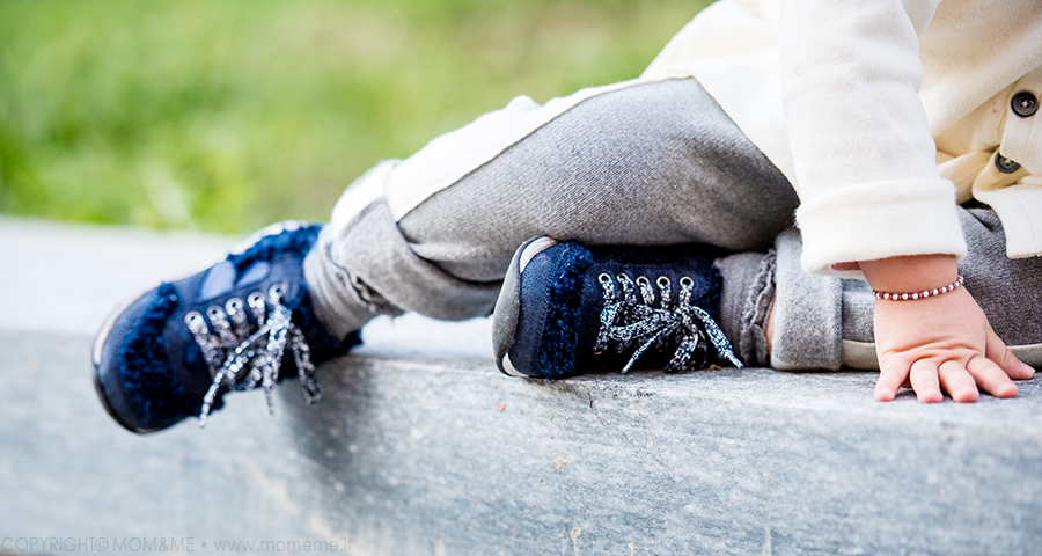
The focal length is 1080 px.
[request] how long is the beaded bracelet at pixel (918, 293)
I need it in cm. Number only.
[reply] 4
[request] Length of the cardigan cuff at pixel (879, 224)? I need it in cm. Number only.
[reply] 7
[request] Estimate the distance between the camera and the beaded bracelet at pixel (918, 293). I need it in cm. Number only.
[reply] 49
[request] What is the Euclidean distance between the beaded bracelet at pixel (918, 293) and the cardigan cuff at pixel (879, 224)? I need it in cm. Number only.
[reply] 4
